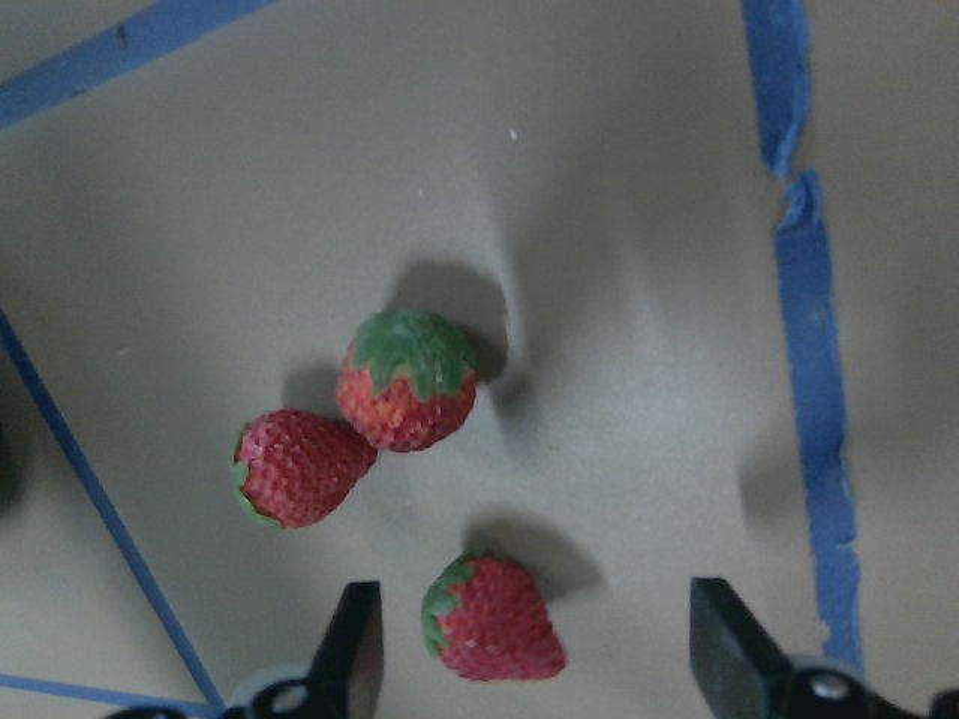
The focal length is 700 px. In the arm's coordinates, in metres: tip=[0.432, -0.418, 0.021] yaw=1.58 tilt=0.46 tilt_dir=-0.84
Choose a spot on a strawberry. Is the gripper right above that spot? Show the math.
Strawberry: pixel (487, 628)
Where the gripper would land: (565, 538)
Gap right in the picture ~ -0.015 m
Gap up in the picture ~ -0.018 m
Picture right, in the arm's axes = (cos(yaw), sin(yaw)) = (cos(1.58), sin(1.58)) = (-0.009, 1.000)
Picture up, in the arm's axes = (-sin(yaw), cos(yaw)) = (-1.000, -0.009)
Move = gap right * picture right + gap up * picture up = -0.015 * (-0.009, 1.000) + (-0.018) * (-1.000, -0.009) = (0.018, -0.015) m
Target = tip + move = (0.432, -0.418) + (0.018, -0.015) = (0.450, -0.433) m
Distance to move = sqrt(0.018**2 + (-0.015)**2) = 0.023 m
Lined up (within 0.02 m)? 0.023 >= 0.02, so no
